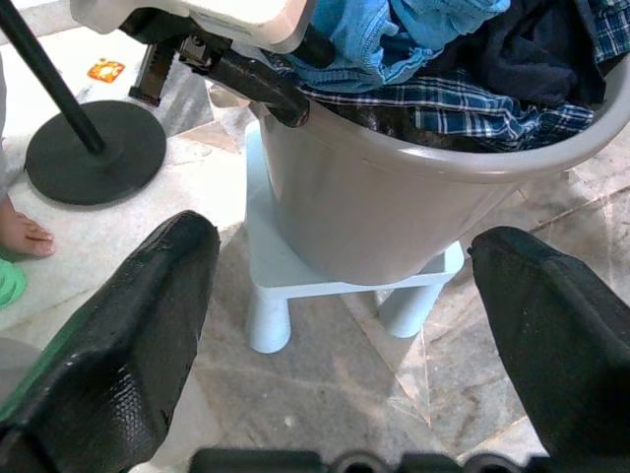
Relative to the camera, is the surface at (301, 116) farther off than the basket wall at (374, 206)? No
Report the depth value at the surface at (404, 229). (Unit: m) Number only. 0.324
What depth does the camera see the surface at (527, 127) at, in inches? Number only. 9.9
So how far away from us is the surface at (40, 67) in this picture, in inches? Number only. 28.4
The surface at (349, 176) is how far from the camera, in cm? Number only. 27.4
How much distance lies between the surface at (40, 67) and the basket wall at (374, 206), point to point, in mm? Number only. 741
